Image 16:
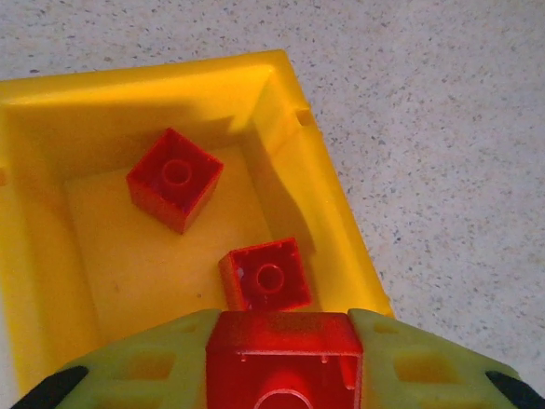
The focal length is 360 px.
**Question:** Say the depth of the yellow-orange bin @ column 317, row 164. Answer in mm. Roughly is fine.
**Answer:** 148 millimeters

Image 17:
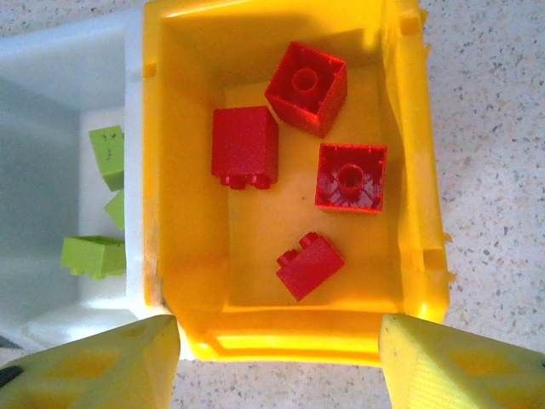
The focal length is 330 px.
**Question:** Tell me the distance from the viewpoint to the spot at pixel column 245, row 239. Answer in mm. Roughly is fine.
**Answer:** 212 millimeters

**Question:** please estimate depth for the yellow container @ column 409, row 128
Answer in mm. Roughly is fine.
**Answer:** 124 millimeters

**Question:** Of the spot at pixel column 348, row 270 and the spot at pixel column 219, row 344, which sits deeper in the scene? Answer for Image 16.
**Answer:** the spot at pixel column 348, row 270

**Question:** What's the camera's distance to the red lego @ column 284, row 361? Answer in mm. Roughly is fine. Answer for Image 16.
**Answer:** 72 millimeters

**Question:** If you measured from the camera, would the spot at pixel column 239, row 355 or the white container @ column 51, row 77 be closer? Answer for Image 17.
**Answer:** the spot at pixel column 239, row 355

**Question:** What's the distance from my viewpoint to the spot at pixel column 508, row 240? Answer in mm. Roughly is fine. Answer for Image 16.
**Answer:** 263 millimeters

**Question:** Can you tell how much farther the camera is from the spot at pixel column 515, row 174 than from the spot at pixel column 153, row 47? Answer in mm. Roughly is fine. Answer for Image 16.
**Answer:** 54 millimeters

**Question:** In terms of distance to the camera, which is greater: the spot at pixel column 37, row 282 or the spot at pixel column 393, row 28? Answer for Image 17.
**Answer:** the spot at pixel column 37, row 282

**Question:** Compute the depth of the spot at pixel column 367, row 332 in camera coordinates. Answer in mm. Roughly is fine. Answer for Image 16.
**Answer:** 76 millimeters

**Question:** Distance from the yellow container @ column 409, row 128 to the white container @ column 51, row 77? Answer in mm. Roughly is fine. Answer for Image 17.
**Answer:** 208 millimeters

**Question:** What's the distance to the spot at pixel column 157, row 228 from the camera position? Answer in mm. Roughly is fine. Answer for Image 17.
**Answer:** 145 millimeters

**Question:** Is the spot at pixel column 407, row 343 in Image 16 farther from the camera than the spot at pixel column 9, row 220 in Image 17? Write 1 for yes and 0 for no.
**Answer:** 0

